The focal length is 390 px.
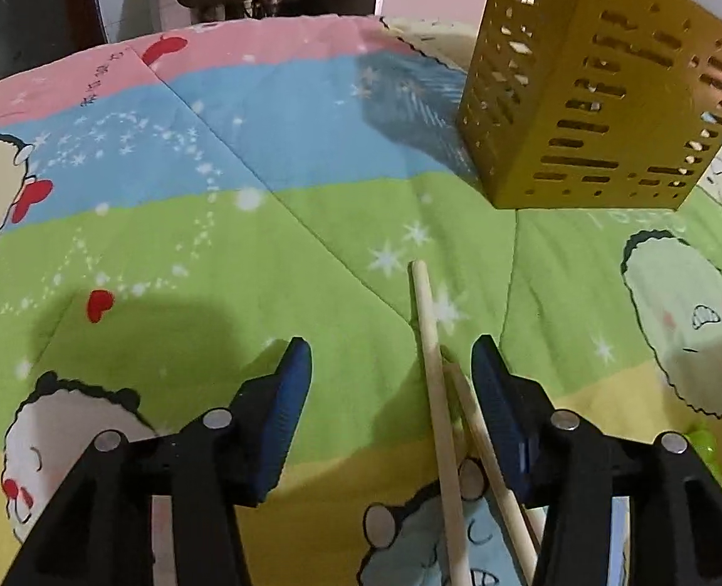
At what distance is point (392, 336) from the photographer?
0.138 metres

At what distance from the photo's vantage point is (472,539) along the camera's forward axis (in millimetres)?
103

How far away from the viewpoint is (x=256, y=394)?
9.3 centimetres

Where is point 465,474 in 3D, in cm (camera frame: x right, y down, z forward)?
(3.3, 6.1, 11.5)

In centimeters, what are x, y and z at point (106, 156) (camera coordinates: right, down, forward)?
(-14.4, -7.1, 17.3)

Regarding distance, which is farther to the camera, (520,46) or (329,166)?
(329,166)

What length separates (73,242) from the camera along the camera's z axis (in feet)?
0.477

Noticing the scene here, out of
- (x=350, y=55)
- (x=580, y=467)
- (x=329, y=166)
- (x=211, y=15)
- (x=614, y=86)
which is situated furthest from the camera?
(x=211, y=15)

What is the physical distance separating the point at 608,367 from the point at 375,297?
0.327 feet

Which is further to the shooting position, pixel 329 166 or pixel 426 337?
pixel 329 166

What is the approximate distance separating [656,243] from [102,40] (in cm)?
155.8

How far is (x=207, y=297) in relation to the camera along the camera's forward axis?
0.140 meters

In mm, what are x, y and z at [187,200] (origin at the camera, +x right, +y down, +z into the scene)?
(-80, -40, 161)

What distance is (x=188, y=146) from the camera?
177mm

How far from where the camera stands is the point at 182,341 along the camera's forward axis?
131 millimetres

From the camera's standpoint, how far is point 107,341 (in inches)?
5.01

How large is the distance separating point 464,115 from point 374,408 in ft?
0.531

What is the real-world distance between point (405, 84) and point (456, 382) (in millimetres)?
179

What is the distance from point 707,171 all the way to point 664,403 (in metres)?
0.221

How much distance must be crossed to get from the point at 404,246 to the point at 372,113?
89 millimetres

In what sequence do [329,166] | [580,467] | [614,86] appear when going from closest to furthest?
[580,467], [614,86], [329,166]

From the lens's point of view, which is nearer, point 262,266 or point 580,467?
point 580,467

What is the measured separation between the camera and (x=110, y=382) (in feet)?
0.394
